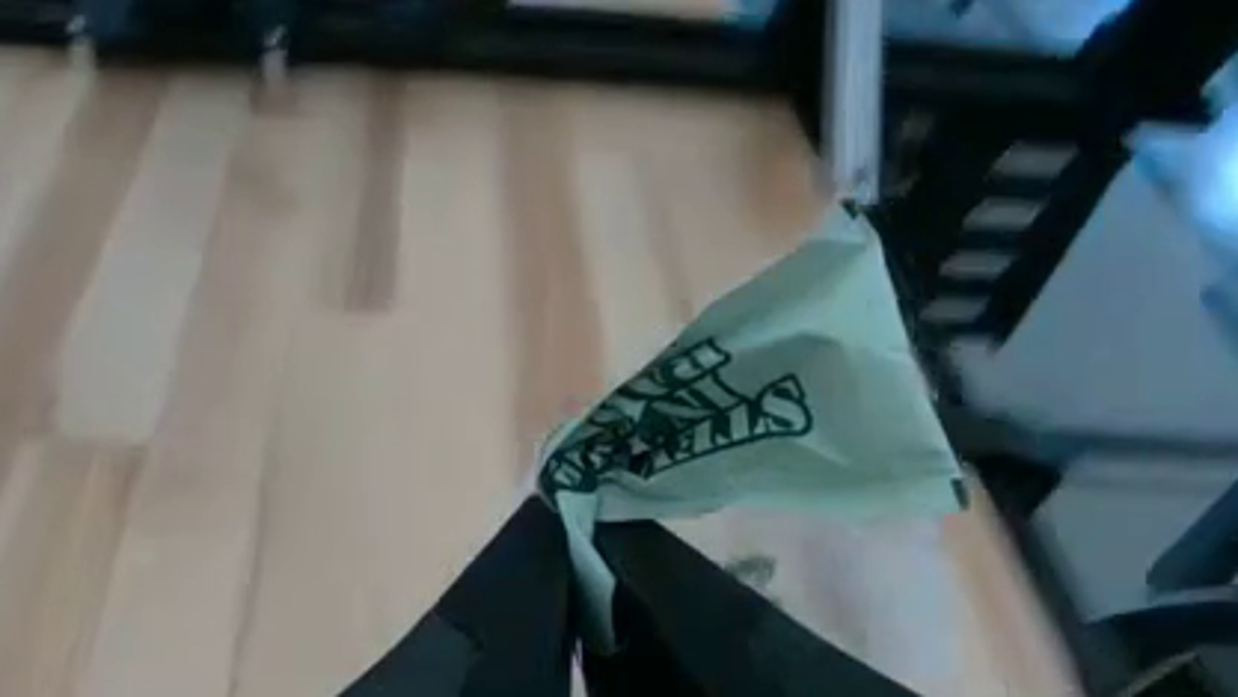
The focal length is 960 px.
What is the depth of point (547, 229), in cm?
51.8
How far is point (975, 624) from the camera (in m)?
0.351
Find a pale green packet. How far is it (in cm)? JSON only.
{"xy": [773, 416], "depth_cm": 9.8}
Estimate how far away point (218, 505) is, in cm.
35.9
